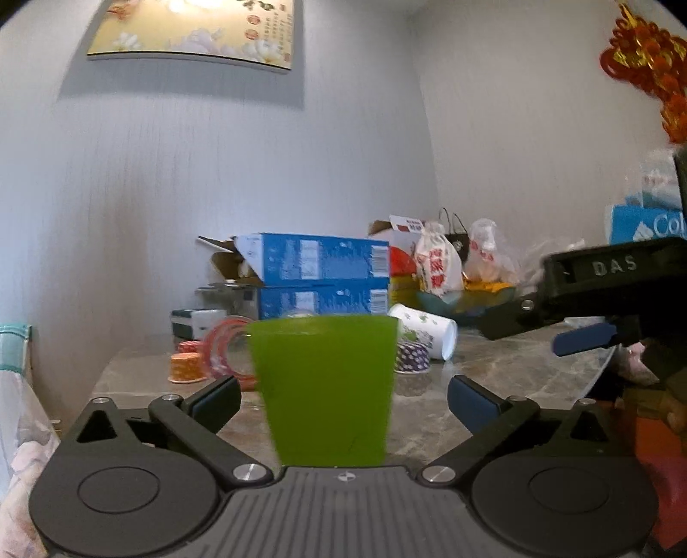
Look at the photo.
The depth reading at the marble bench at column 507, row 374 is 298 mm.
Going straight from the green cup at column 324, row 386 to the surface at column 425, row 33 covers 1729 mm.
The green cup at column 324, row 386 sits 116 mm from the camera.
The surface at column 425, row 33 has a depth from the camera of 1112 mm.
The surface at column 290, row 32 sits 789 mm from the camera.
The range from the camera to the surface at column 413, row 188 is 1144 mm.
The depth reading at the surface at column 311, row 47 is 883 mm.
